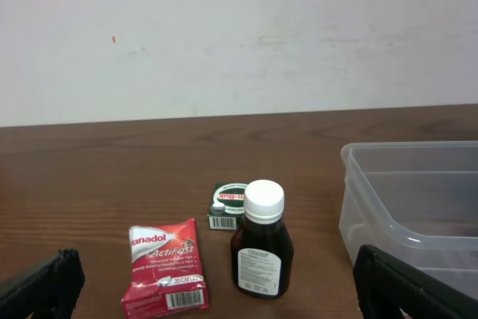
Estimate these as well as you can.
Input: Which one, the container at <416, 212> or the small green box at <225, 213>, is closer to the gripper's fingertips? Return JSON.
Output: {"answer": "small green box"}
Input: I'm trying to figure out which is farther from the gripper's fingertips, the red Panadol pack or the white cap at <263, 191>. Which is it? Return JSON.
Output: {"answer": "red Panadol pack"}
